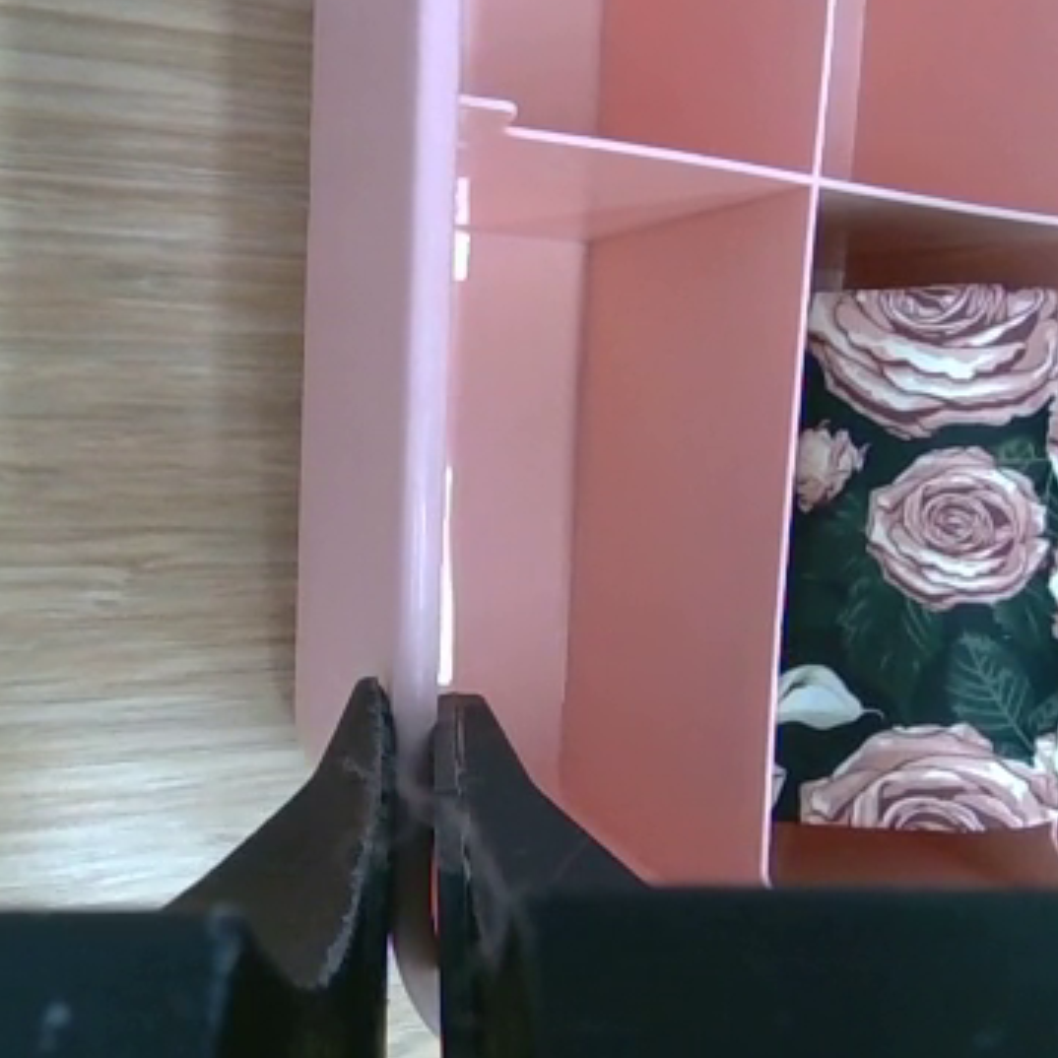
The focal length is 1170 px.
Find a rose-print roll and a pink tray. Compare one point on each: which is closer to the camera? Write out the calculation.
Rose-print roll: at (956, 459), depth ≈ 16.0 cm
Pink tray: at (645, 96), depth ≈ 20.1 cm
Comparison: 16.0 < 20.1
Closer: rose-print roll
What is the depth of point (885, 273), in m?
0.205
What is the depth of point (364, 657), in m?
0.147
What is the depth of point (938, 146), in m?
0.211
